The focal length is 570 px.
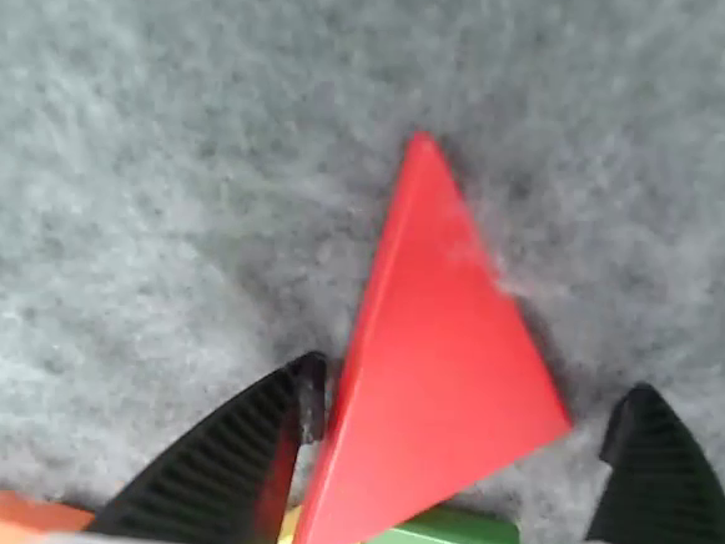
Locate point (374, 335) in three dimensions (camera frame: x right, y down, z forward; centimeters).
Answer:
(0.2, 1.1, 10.1)

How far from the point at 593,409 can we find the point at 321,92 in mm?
84

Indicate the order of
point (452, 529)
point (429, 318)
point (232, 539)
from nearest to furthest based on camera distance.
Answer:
point (232, 539), point (429, 318), point (452, 529)

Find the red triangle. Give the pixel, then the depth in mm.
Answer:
(436, 369), 106 mm

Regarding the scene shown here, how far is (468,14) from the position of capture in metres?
0.08

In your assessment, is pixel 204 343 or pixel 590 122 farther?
pixel 204 343

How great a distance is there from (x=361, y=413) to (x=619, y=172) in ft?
0.20

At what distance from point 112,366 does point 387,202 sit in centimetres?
6.7

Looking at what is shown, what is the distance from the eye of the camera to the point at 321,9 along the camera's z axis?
0.271ft

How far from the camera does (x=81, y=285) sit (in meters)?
0.11

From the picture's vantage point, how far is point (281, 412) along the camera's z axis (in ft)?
0.34

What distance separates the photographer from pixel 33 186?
0.319 ft

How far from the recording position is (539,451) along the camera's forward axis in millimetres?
126

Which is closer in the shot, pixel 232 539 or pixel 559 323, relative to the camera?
pixel 232 539

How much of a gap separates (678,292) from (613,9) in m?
0.05

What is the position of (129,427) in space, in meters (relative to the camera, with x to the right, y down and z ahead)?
(-0.052, 0.035, 0.125)

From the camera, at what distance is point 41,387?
0.12m

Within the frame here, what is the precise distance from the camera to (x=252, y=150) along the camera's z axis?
9.3 cm
